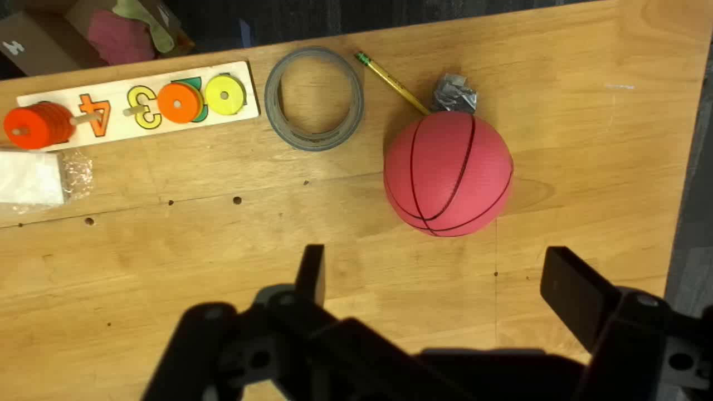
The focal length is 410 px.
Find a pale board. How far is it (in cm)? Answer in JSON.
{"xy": [110, 92], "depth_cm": 38.2}
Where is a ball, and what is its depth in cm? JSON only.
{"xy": [449, 159], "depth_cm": 33.5}
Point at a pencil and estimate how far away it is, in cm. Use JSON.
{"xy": [362, 57], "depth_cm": 39.6}
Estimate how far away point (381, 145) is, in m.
0.438
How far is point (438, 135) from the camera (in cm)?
34.4
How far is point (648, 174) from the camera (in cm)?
47.8
